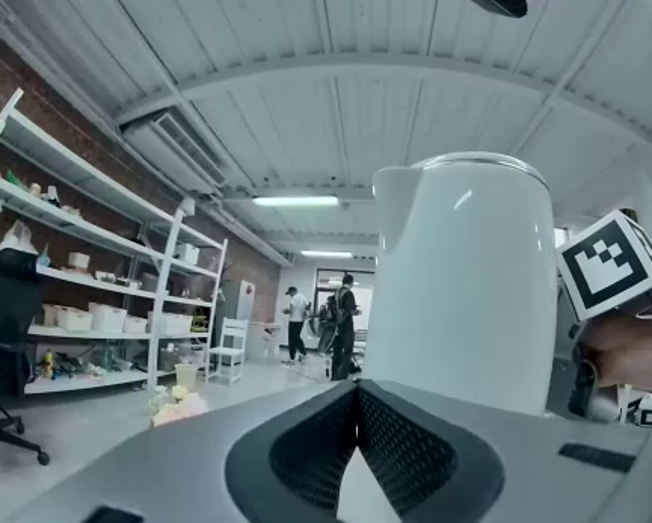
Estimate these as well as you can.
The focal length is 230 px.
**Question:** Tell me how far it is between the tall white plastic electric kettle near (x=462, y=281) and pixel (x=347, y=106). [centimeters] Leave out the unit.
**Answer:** 244.6

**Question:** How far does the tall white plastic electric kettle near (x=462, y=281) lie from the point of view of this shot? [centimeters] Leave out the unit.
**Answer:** 11.9

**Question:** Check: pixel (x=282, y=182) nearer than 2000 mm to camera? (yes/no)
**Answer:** No

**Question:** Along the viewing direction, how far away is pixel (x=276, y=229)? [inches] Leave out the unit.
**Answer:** 213.9

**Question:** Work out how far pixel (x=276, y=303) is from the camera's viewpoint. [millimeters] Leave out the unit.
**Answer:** 6303

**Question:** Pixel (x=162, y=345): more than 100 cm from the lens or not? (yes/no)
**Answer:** Yes

